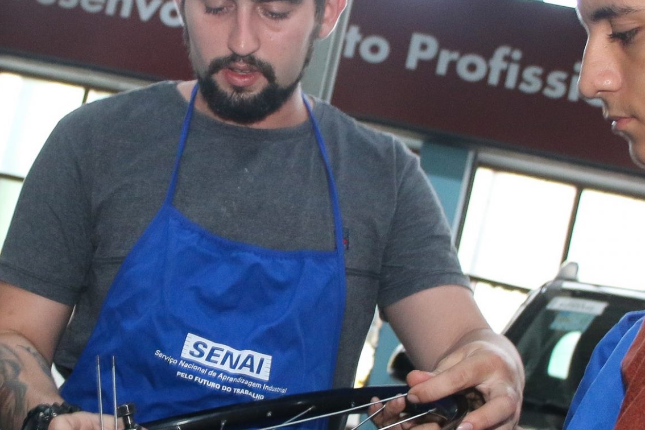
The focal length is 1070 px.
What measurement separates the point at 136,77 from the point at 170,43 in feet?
1.65

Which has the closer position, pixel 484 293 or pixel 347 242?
pixel 347 242

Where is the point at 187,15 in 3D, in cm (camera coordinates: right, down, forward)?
(-27, -40, 214)

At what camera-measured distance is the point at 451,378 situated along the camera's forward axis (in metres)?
1.52

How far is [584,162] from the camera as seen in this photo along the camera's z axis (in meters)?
8.01

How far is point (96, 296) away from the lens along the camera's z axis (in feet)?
6.49

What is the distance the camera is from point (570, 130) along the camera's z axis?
26.1 ft

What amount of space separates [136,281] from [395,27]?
20.7 ft

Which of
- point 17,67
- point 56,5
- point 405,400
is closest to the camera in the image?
point 405,400

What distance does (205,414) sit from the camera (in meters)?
1.51

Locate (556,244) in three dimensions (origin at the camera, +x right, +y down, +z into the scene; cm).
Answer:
(198, 26, 949)

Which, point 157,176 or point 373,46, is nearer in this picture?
point 157,176

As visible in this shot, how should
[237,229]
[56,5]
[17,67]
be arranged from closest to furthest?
[237,229]
[56,5]
[17,67]

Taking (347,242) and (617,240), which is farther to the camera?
(617,240)

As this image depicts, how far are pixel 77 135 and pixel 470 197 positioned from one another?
733 centimetres

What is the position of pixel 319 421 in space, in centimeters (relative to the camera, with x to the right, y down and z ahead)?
(-1, 37, 190)

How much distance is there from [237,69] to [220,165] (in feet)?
0.61

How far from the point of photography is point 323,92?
331 cm

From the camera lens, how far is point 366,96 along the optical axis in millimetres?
7993

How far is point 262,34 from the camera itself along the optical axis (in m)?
2.06

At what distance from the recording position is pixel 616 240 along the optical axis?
374 inches

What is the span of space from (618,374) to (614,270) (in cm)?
852

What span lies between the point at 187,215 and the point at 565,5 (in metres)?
6.37
